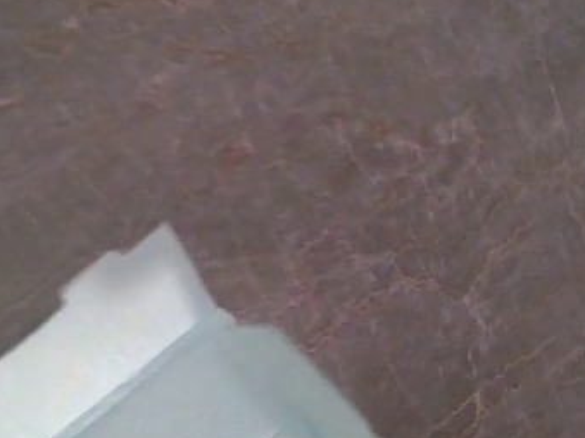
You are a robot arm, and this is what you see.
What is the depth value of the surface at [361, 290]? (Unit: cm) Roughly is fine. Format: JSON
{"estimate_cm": 29}

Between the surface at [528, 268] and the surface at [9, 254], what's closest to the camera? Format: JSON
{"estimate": "surface at [9, 254]"}

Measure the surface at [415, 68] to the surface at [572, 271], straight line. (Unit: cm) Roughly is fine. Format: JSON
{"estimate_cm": 13}

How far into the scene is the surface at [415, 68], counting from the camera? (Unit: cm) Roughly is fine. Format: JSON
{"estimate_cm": 34}

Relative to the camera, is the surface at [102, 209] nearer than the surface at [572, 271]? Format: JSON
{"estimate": true}

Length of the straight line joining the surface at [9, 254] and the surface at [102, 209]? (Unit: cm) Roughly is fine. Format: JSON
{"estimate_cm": 4}

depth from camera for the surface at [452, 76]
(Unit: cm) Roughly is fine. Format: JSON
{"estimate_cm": 35}

